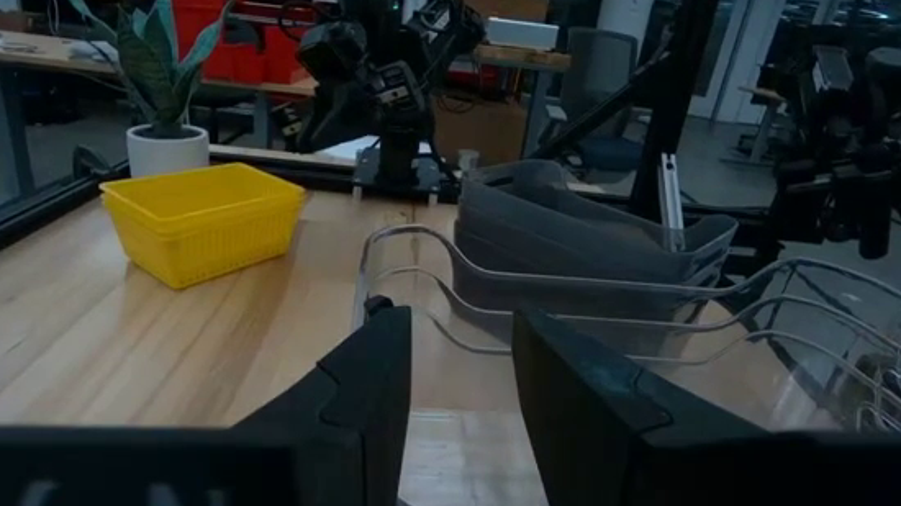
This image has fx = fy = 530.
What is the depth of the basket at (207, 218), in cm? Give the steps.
Real span ≈ 17.0 cm
Edge pixels: (121, 239), (299, 212)
Apparent span = √((299 − 121)² + (239 − 212)²) = 180 px
Distance = focal length × real span ÷ apparent span = 530 × 17.0 ÷ 180 = 50.1 cm
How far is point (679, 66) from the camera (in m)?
0.704
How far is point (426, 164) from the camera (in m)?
0.836
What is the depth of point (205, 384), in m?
0.379
